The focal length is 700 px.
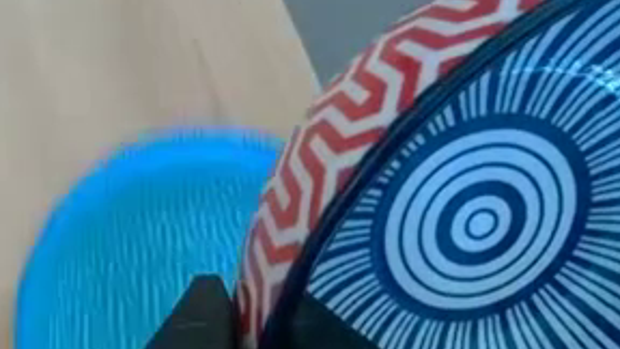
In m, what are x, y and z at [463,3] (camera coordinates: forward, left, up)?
(0.096, -0.019, 0.022)

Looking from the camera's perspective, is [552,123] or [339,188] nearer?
[339,188]

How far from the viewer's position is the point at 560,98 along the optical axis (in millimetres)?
132

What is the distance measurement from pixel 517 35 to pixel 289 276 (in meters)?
0.039

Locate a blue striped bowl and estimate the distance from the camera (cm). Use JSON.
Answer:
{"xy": [560, 248], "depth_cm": 14.9}

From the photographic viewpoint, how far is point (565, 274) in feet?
0.496

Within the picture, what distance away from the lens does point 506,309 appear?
15.0 cm

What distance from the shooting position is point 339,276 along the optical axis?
12.7 cm

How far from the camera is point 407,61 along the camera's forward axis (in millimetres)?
92

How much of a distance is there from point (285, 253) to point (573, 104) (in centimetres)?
7.0

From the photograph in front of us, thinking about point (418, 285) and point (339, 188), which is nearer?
point (339, 188)

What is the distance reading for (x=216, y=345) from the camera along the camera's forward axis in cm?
7.9

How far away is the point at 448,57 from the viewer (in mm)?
89

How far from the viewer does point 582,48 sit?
0.414 feet

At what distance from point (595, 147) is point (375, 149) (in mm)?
70

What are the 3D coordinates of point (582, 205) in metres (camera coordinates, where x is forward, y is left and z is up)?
(0.146, -0.051, -0.006)

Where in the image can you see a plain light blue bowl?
[128,283]
